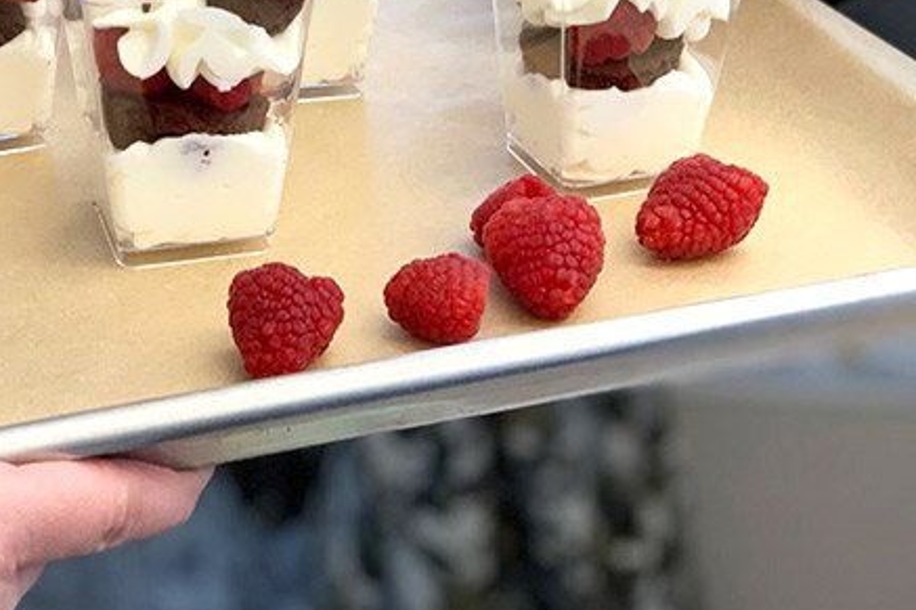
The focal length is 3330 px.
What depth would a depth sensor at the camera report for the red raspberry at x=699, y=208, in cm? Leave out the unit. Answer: 63.4
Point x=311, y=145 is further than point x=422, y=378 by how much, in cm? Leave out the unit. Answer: 11.6
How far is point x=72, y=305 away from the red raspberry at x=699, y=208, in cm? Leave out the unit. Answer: 12.1
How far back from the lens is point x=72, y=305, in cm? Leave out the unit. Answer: 62.9
